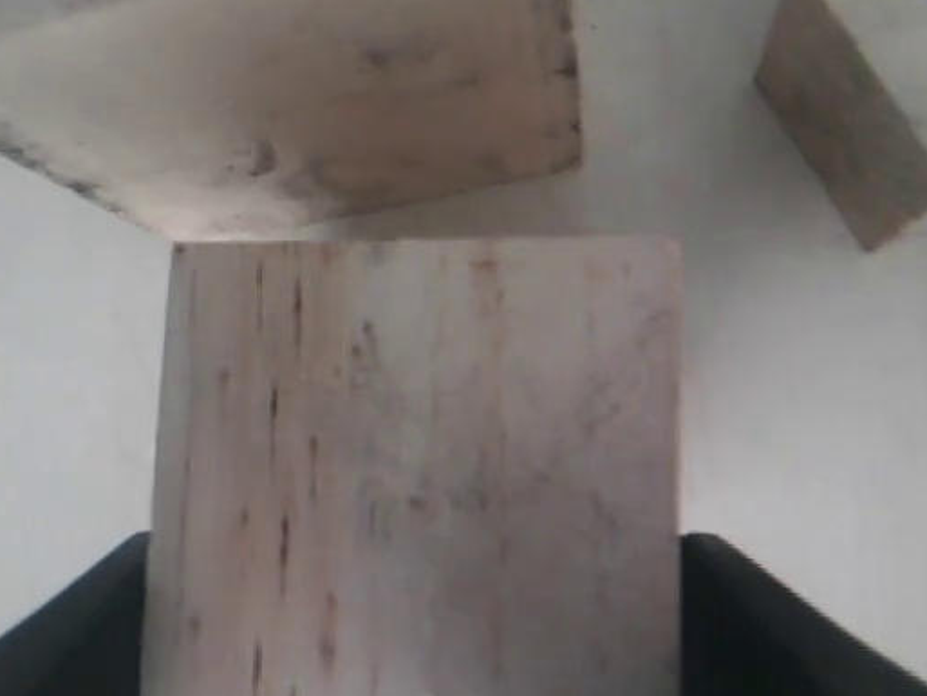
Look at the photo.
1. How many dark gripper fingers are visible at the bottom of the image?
Two dark gripper fingers are visible.
2. Move the jaws to point at the point at (895,80): how far each way?
Go 57 millimetres to the right and 66 millimetres up.
3. What is the separation between the fingertips and the point at (416,512)?
Close to 31 millimetres.
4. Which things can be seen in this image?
Wooden blocks, two dark gripper fingers and a light-coloured surface can be seen.
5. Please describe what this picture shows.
The picture shows a close view of worn, pale wooden blocks on a light surface, with one block in front between the dark fingers of a gripper.
